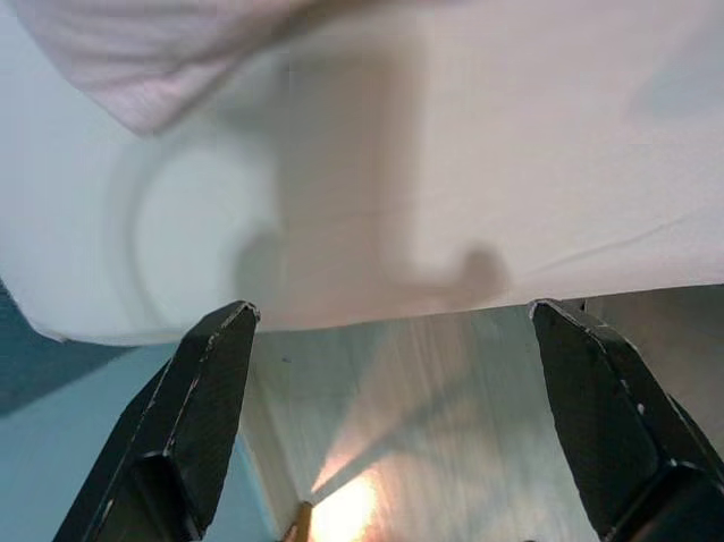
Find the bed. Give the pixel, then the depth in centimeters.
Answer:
(476, 169), 18.1 centimeters

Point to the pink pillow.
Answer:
[159, 57]

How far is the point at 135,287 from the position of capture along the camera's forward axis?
0.253 meters

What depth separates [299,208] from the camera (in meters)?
0.211

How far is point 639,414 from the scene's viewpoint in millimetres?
70

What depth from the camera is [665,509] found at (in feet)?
0.220

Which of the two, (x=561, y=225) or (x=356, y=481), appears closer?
(x=561, y=225)

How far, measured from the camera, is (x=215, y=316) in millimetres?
99

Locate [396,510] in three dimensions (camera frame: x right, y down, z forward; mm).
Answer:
(59, 408, 784)

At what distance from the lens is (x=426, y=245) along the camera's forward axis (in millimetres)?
197

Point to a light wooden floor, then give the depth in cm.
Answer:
(419,442), 73.4 cm

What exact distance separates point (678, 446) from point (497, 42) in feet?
0.467

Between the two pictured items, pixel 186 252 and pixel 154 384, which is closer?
pixel 154 384

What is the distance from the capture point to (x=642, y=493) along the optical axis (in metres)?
0.069

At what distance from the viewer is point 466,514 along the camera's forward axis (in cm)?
72.7

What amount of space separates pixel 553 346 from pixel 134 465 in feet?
0.270

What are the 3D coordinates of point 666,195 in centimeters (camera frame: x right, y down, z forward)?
(10.6, -2.6, 15.9)

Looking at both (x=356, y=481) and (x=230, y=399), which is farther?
(x=356, y=481)

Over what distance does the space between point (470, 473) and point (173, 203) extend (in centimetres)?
64.7

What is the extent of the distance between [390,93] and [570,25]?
66 millimetres
